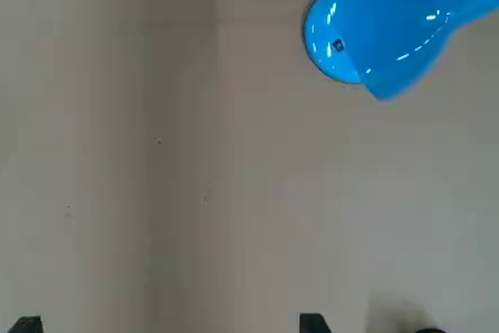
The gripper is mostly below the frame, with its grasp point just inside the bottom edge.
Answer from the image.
how far ahead of the gripper tips is the blue lamp along its axis
Reply in plain English.
=> Along where the gripper points, the separation between its tips and the blue lamp is 0.146 meters.
Which way is the blue lamp from the fingertips, left or right, and how far? Reply in plain English.
=> Measured left/right from the fingertips, the blue lamp sits 0.129 meters to the right.
